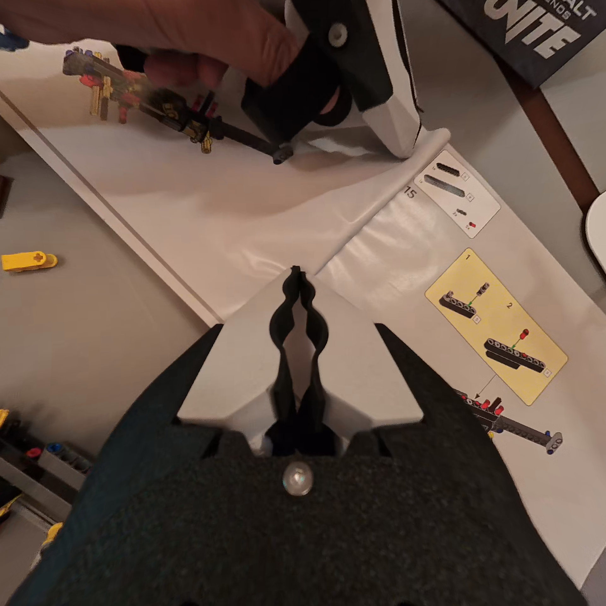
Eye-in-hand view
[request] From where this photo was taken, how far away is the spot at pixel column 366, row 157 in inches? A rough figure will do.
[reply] 6 inches
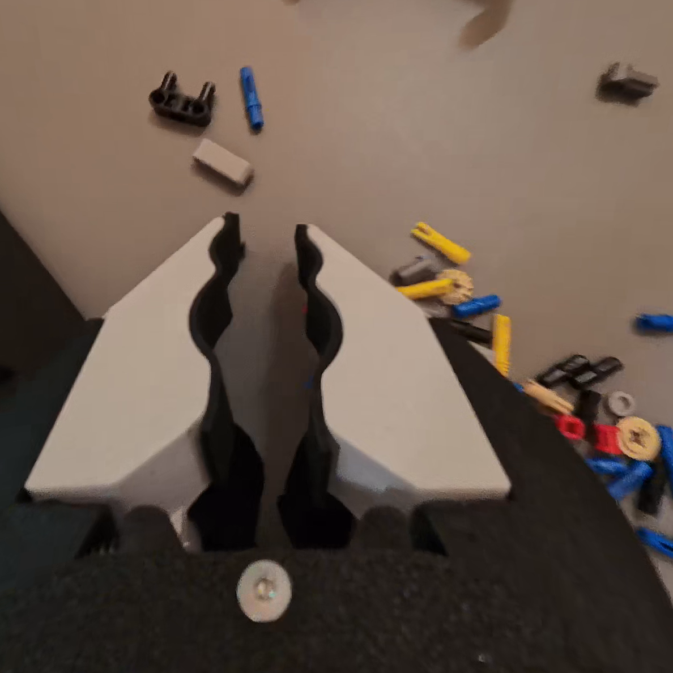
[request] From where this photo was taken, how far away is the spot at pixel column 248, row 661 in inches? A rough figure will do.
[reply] 2 inches
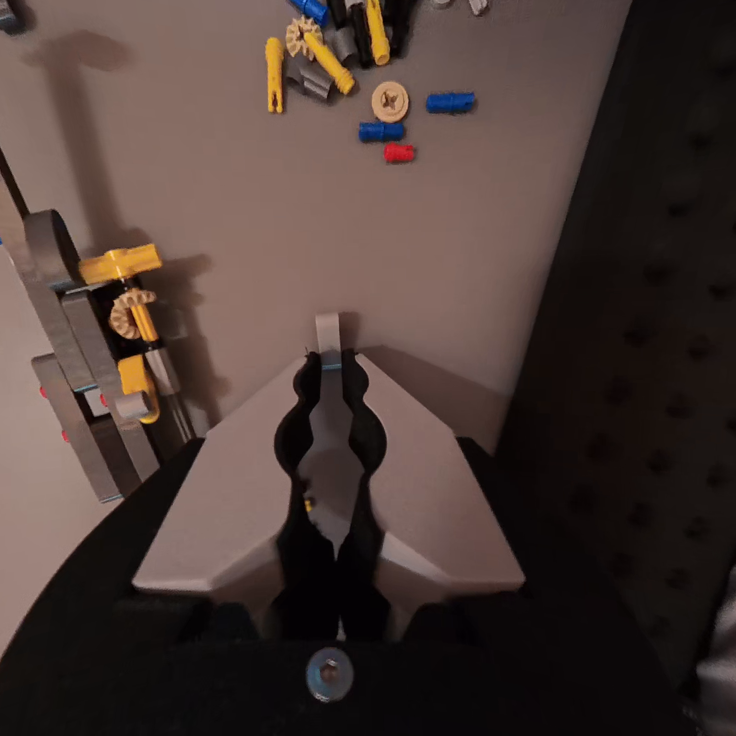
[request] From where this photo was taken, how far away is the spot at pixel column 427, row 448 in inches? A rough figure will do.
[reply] 4 inches
